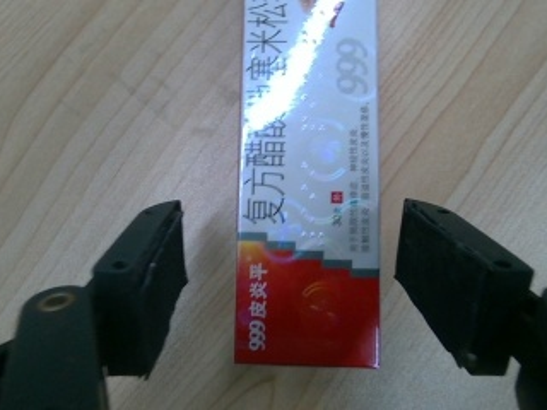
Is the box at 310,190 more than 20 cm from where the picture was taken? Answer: no
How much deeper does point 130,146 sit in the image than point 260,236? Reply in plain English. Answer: The gap is 2.0 cm.
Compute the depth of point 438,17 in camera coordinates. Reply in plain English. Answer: I'd say 13.4 cm.
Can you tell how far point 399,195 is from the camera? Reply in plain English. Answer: Somewhere near 12.7 cm.
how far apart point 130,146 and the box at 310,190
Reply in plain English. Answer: 6.5 cm or so.
